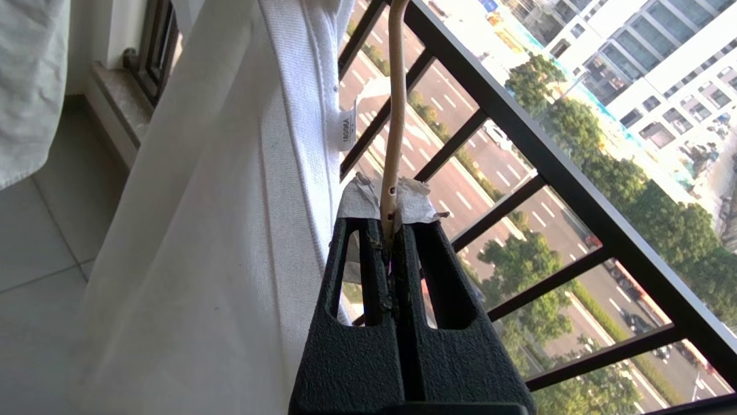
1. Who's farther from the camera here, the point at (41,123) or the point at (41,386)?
the point at (41,386)
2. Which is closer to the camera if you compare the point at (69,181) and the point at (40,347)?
the point at (40,347)
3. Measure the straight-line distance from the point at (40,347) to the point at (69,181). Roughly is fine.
45 centimetres
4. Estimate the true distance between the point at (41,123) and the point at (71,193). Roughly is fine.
47 centimetres
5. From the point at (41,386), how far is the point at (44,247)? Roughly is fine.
34 centimetres
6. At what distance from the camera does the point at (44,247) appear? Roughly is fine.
105 centimetres
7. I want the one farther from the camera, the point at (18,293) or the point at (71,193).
the point at (71,193)
